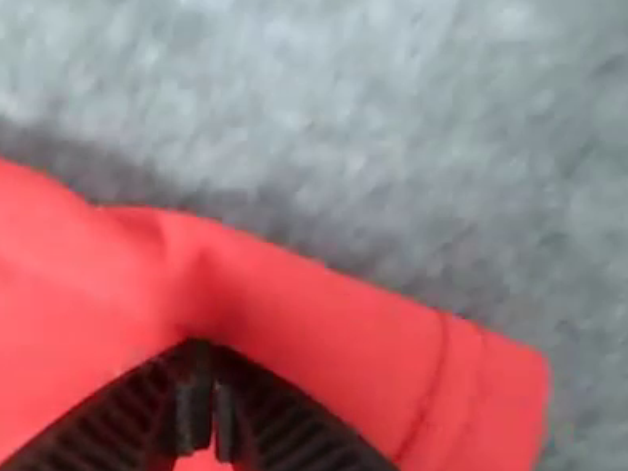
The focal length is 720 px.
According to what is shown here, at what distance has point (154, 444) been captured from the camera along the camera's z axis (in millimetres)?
102

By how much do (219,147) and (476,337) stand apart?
52mm

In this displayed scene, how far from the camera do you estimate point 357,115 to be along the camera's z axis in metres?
0.111

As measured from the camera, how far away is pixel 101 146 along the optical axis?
107 millimetres

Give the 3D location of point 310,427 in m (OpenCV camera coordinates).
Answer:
(0.000, 0.028, 0.105)

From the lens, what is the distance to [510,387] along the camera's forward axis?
121mm

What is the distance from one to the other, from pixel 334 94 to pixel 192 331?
4.5 centimetres

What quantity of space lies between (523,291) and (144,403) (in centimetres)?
6.5

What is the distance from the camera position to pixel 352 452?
100 mm

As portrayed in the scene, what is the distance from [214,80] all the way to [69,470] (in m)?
0.058

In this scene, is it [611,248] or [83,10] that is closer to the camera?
[83,10]

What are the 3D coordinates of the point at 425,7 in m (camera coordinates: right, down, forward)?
(0.016, -0.033, 0.107)

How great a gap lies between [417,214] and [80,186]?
5.3 cm

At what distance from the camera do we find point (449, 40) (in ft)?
0.358

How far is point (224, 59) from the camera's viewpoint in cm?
10.6

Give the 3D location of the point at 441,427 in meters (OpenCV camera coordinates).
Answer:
(0.021, 0.031, 0.120)

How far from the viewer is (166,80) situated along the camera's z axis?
10.5 centimetres

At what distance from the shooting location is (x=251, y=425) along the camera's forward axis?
10.6 cm

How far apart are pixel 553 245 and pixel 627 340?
2.3 centimetres
